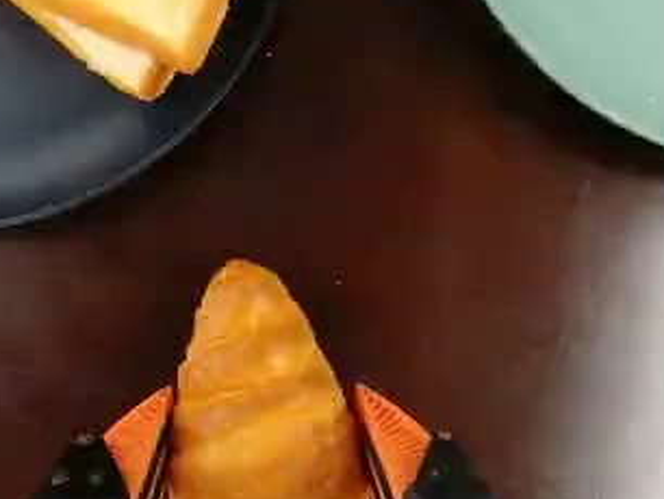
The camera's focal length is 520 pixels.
Need the farther of the table at (524, 482) and the croissant at (272, 469) from the camera.
1: the table
2: the croissant
1
the depth at the spot at (458, 421)?
1: 12 inches
2: 8 inches
2
Distance from camera to the spot at (636, 124): does it exceed 10 inches?
1: No
2: Yes
1
Of the spot at (652, 24) and the spot at (5, 389), is the latter farther from the camera?
1: No
2: Yes
1
does the spot at (339, 157) exceed 10 inches in distance from the camera
1: Yes
2: No
2
What is the depth value of the spot at (66, 70)?
1: 4 inches
2: 8 inches
2
How far are the croissant at (272, 469) and the table at (524, 482) from each other?
1: 8 inches
2: 12 inches
3: 6 inches
4: 4 inches
4
